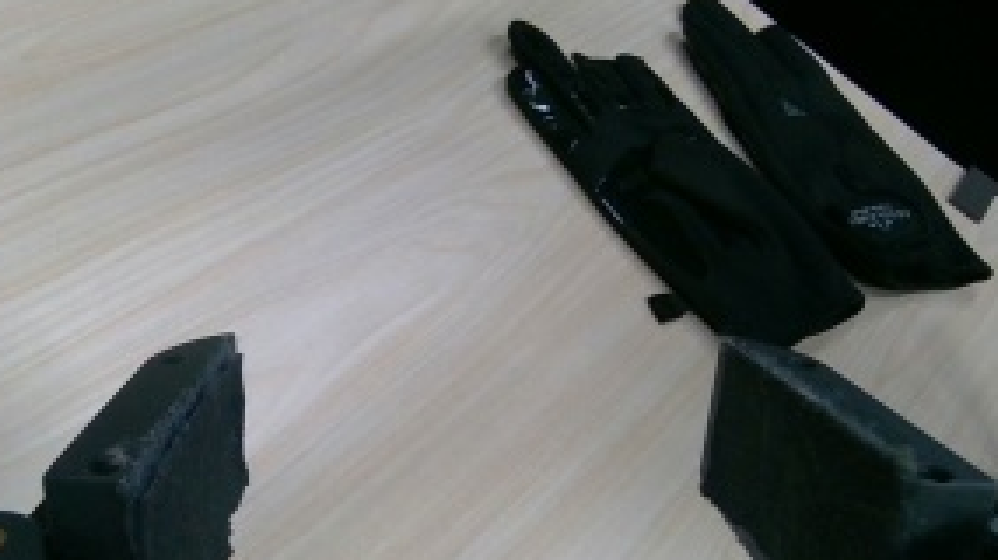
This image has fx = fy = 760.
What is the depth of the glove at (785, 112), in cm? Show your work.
Real size ≈ 21.9 cm
Edges: (689, 0), (938, 289)
Apparent size = √((938 - 689)² + (289 - 0)²) = 381 px
Depth = focal length · real size / apparent size = 760 · 21.9 / 381 = 43.7 cm
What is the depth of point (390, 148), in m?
0.346
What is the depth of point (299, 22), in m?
0.373
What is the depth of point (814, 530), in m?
0.080
